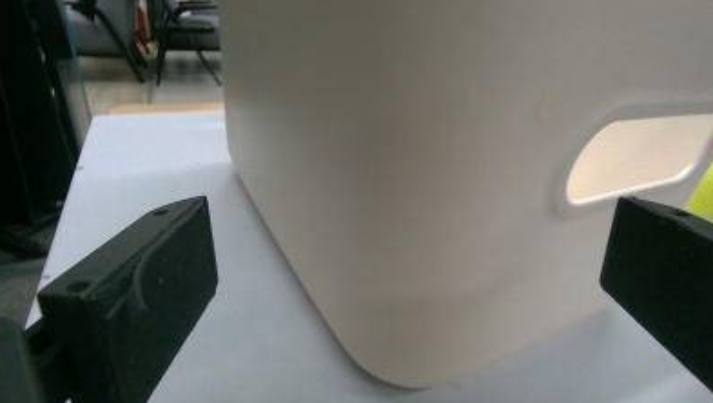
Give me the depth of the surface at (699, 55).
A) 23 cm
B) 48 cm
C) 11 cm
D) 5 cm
C
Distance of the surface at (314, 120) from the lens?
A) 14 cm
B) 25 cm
A
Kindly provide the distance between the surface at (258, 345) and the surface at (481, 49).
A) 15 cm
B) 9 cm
A
